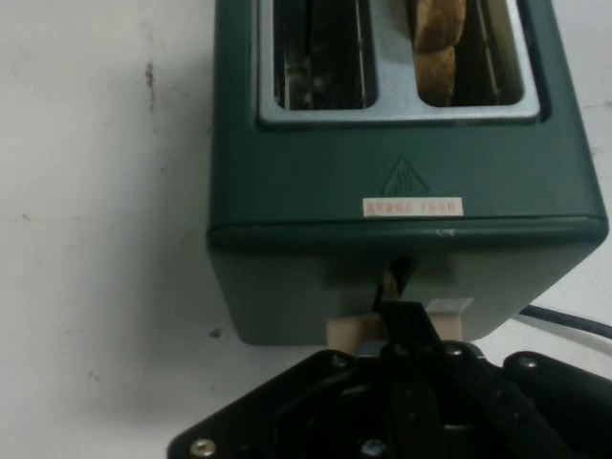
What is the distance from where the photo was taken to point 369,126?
7.27 inches

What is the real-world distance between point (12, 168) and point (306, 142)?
24.4 centimetres

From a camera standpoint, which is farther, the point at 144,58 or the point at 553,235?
the point at 144,58

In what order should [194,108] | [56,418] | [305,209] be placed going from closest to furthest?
[305,209]
[56,418]
[194,108]

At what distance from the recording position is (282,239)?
17.2 cm

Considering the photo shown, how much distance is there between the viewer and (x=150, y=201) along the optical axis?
34.4 centimetres

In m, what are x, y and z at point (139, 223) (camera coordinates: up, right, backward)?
(0.003, -0.098, -0.338)

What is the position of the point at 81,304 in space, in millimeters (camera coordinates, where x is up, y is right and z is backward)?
(-42, -123, -320)

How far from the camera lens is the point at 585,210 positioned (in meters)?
0.176

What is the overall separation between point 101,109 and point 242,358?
182mm

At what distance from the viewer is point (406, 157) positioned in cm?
18.1

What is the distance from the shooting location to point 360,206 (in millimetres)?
175

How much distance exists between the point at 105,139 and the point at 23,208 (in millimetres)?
63

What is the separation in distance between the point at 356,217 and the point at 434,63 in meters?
0.067

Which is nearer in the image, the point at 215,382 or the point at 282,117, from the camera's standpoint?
the point at 282,117

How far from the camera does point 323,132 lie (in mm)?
184

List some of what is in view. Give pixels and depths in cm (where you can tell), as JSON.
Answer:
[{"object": "bread", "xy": [435, 48], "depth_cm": 19.8}, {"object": "toaster", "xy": [382, 191], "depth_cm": 17.7}, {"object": "cream lever", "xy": [349, 332]}]

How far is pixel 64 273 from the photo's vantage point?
0.326 m
